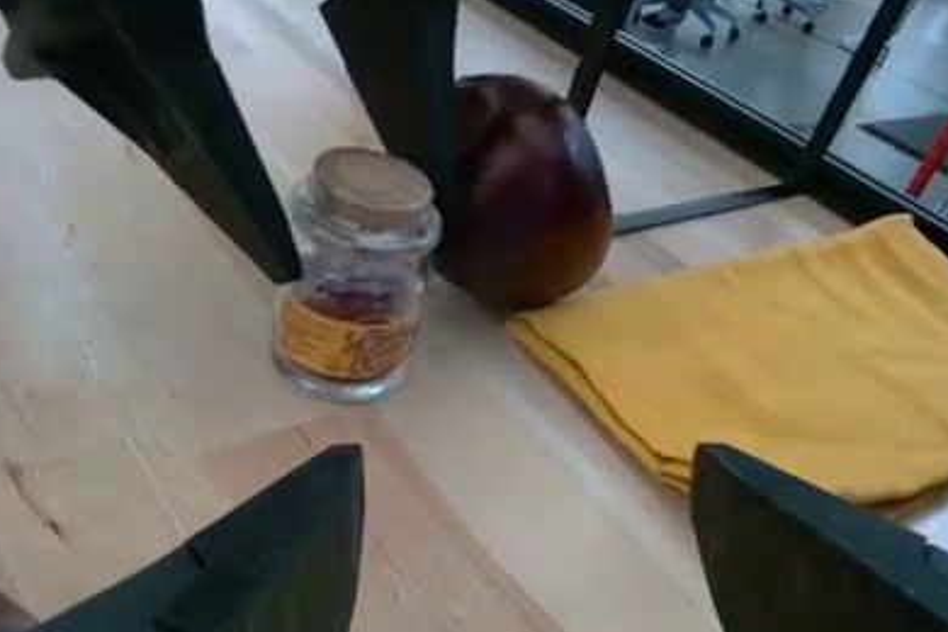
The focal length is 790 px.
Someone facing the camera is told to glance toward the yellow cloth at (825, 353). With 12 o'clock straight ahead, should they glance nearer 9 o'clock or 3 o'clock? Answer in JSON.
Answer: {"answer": "9 o'clock"}
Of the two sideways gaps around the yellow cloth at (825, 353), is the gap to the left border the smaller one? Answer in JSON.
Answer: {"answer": "no"}
